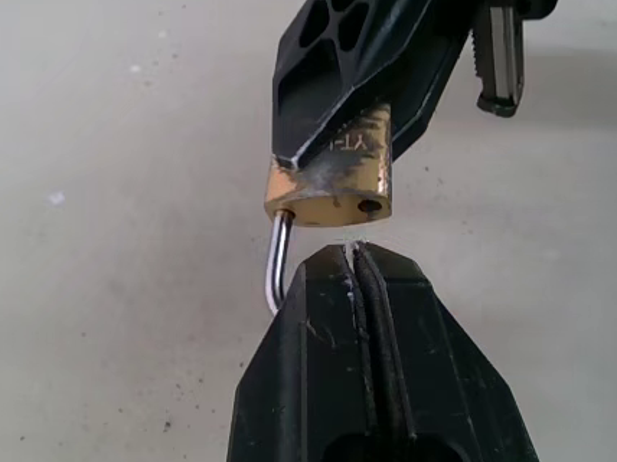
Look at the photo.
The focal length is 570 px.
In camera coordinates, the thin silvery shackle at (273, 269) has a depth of 11.1 cm.
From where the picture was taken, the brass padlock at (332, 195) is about 10.2 cm away.
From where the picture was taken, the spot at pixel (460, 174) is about 24.3 cm away.
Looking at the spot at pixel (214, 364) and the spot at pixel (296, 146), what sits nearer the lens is the spot at pixel (296, 146).
